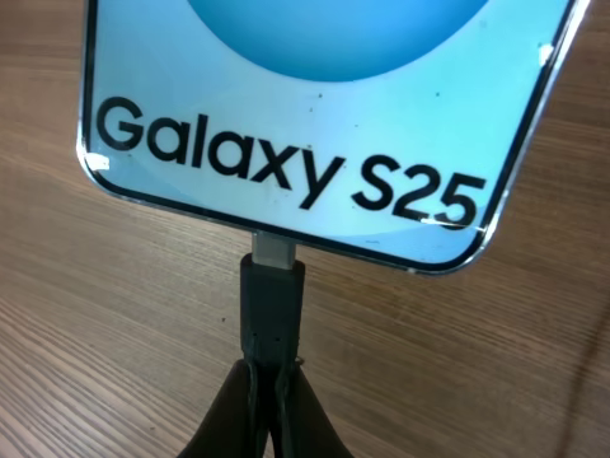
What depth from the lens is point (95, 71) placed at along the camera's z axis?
62 millimetres

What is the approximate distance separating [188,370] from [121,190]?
274 mm

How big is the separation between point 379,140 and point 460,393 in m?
0.25

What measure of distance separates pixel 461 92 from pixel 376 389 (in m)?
0.25

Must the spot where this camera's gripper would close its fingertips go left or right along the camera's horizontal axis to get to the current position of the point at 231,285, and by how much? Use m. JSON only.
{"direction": "left", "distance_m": 0.048}

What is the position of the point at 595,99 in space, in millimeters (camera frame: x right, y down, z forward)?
(187, -84, 283)

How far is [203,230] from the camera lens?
0.33m

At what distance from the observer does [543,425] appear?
0.826ft

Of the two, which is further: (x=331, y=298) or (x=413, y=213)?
(x=331, y=298)

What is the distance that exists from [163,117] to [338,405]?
0.26m

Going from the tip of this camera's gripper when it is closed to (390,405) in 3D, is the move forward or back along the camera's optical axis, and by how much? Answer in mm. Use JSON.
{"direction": "forward", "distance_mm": 179}

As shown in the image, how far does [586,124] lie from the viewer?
0.28 m

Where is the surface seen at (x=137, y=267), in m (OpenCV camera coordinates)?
(-0.143, 0.033, 0.341)

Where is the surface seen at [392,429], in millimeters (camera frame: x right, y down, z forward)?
(55, 129, 270)

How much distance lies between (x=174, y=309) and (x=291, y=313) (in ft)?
0.87

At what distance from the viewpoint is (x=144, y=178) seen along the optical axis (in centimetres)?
6.9

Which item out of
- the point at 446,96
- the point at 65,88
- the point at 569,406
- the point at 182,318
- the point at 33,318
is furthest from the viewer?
the point at 65,88

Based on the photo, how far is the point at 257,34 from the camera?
6.0 cm

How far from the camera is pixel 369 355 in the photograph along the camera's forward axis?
28.3cm

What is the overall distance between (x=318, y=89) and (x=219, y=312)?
27.6 centimetres

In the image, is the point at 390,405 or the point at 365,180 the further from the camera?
the point at 390,405

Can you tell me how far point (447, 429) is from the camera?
26.2 cm

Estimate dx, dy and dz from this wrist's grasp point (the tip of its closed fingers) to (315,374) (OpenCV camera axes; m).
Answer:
(0.016, 0.067, 0.194)

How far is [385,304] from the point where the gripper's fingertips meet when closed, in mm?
203

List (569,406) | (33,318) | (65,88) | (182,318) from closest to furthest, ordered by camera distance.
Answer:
(569,406) → (182,318) → (33,318) → (65,88)

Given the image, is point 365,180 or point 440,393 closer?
point 365,180

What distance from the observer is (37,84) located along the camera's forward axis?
0.42 m
